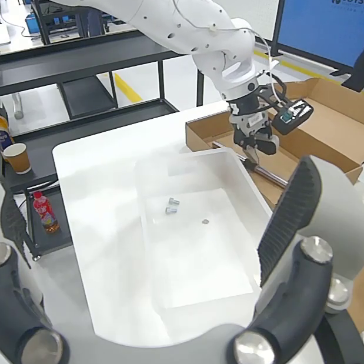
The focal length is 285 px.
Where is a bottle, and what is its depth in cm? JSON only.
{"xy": [46, 212], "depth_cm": 118.2}
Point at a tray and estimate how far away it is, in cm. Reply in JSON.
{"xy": [199, 248], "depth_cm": 46.6}
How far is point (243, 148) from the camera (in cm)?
60.2
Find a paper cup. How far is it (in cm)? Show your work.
Pixel: (19, 157)
Endpoints: (12, 145), (20, 174)
Span in the image = √((20 - 12)² + (174 - 145)²) = 30 px
Actual span ≈ 11.9 cm
Distance from the camera = focal length · actual span / span in the image = 285 · 11.9 / 30 = 113.0 cm
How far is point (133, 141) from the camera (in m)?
0.728
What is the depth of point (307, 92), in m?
0.791
